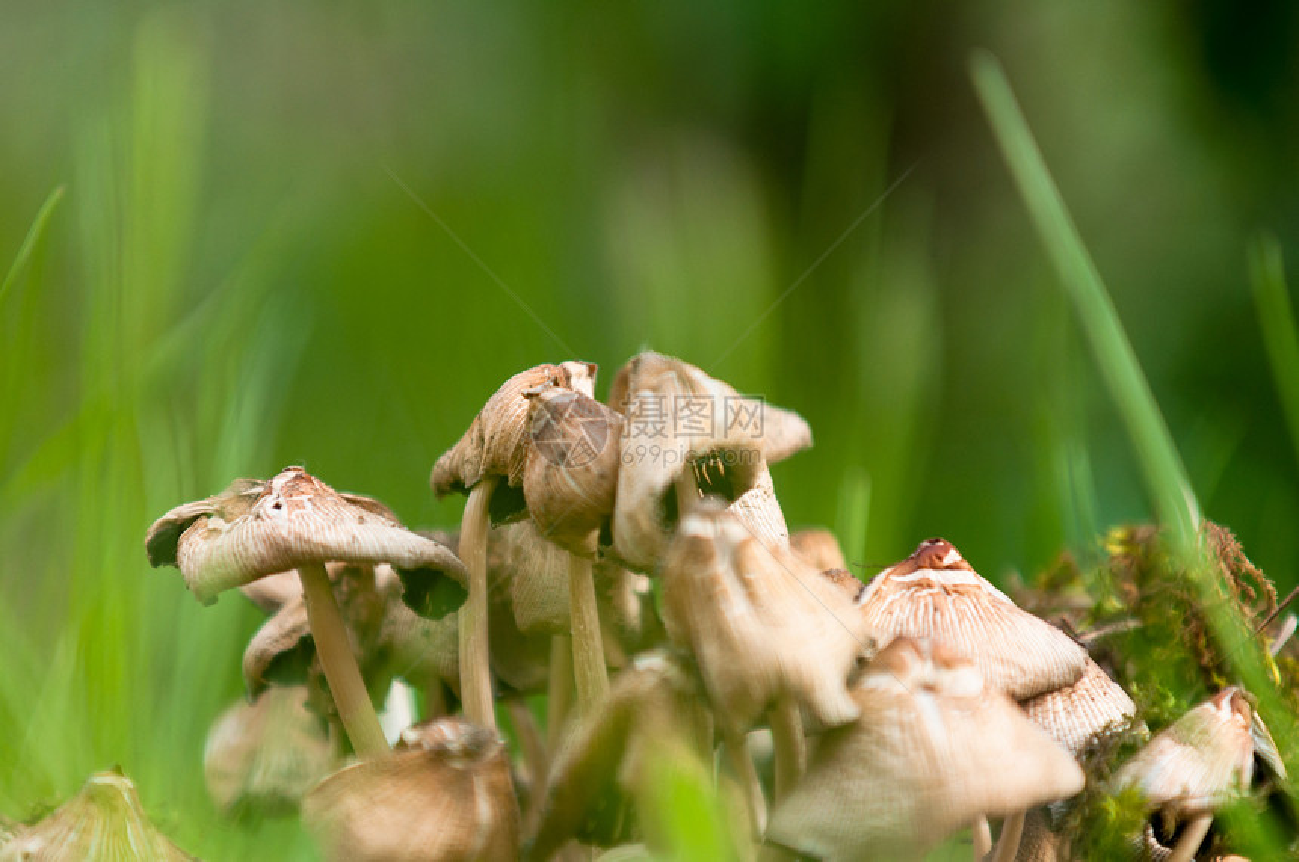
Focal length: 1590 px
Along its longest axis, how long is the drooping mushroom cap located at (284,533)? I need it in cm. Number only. 3.1
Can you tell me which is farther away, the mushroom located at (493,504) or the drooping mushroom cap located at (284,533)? mushroom
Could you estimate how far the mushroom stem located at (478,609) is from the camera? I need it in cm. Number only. 17.6
